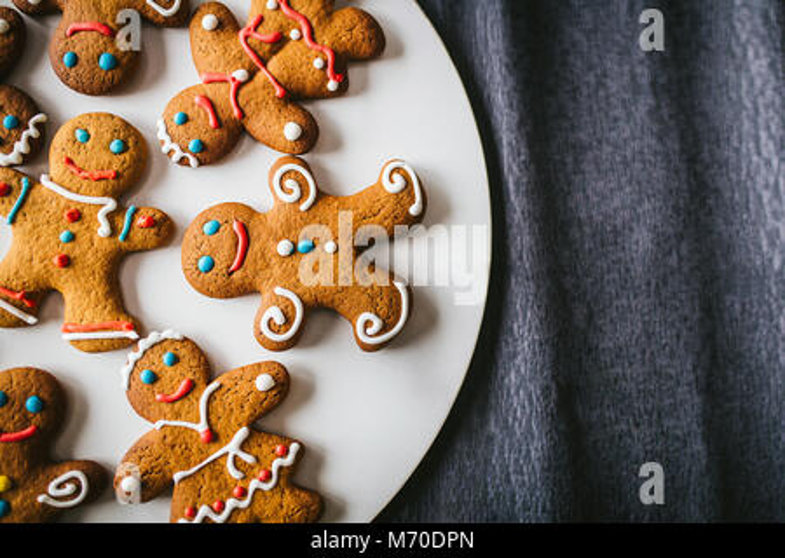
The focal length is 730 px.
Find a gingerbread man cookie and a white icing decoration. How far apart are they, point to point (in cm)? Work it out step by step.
Gingerbread man cookie: at (307, 253), depth ≈ 29.4 cm
White icing decoration: at (250, 490), depth ≈ 28.7 cm
Gap across the image ≈ 9.6 cm
Depth gap = 29.4 − 28.7 = 0.7 cm
Total distance = √(gap across the image² + depth gap²) = √(9.6² + 0.7²) = 9.6 cm
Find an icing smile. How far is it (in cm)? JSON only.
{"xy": [89, 173], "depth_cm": 29.7}
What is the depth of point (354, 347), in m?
0.300
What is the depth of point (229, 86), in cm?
30.0
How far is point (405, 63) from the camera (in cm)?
30.8
